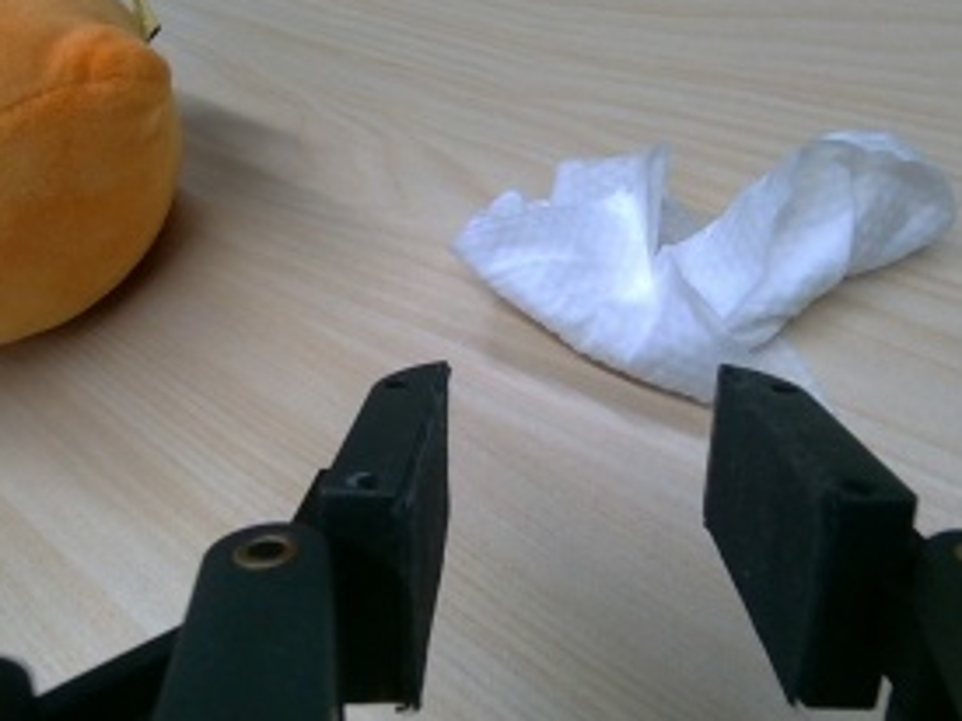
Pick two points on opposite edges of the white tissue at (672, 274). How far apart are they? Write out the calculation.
Real size ~ 9.4 cm
Endpoints: (494, 289), (899, 257)
Size in pixels = sqrt((899 - 494)**2 + (289 - 257)**2) = 406 px
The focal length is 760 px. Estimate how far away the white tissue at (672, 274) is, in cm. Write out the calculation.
Distance from the camera = focal length * real size / size in pixels = 760 * 9.4 / 406 = 17.6 cm
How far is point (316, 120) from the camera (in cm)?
26.0
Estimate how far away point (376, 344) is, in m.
0.197
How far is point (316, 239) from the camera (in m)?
0.225
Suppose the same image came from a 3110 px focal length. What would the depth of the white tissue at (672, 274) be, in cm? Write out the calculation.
Distance from the camera = focal length * real size / size in pixels = 3110 * 9.4 / 406 = 72.0 cm
